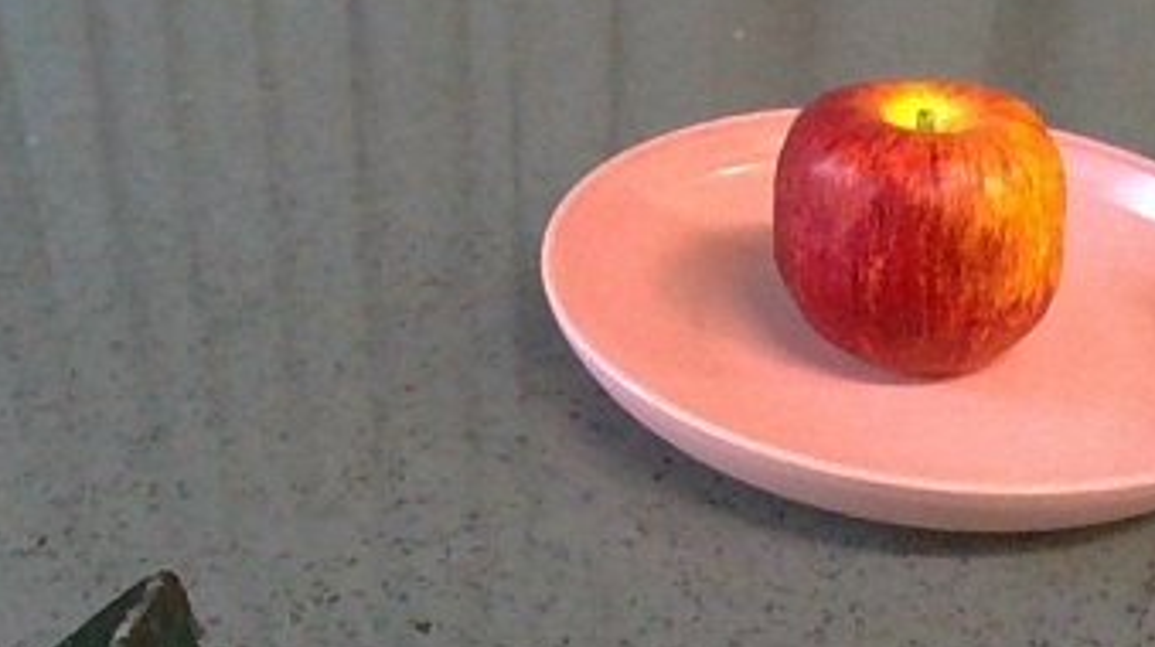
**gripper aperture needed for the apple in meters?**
0.066

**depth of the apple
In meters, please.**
0.296

